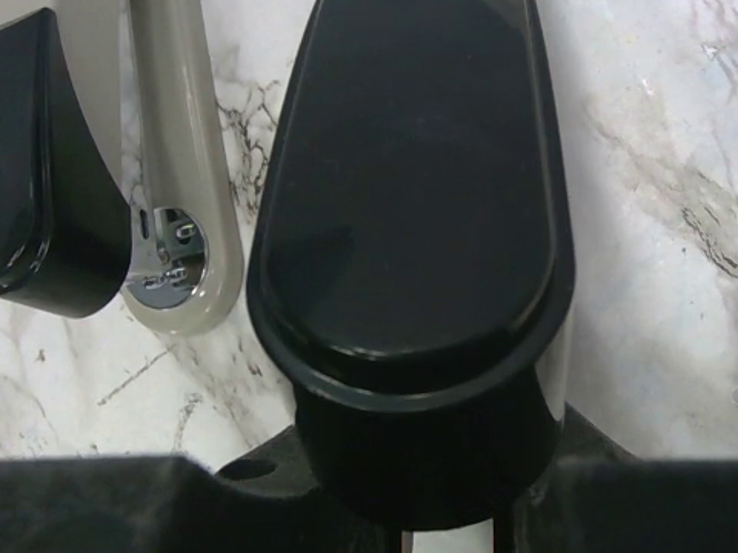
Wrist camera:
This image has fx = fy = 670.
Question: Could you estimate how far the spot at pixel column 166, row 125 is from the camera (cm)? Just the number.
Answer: 19.6

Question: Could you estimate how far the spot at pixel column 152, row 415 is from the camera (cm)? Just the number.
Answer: 20.5

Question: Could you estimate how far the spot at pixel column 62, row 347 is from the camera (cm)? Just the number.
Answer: 22.1

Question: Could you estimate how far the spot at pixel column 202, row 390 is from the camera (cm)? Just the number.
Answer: 19.9

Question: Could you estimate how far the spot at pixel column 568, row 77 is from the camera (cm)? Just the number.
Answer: 15.8

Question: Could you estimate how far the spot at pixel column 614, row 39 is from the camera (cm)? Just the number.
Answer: 15.4

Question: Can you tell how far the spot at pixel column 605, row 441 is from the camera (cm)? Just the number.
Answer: 8.1

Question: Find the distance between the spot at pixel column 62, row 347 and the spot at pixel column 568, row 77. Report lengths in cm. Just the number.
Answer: 17.0

